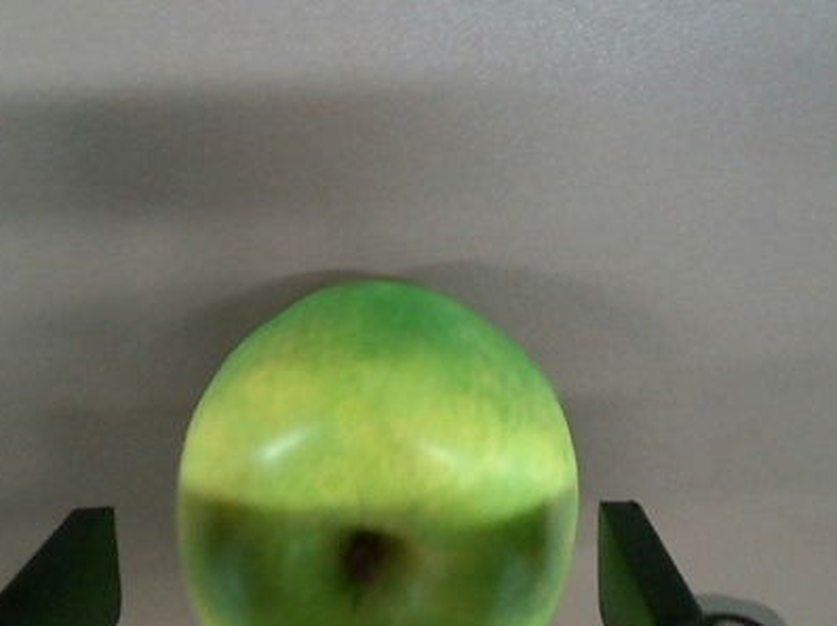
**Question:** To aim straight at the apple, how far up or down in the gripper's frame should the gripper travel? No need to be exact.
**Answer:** The apple is 0.02 m up.

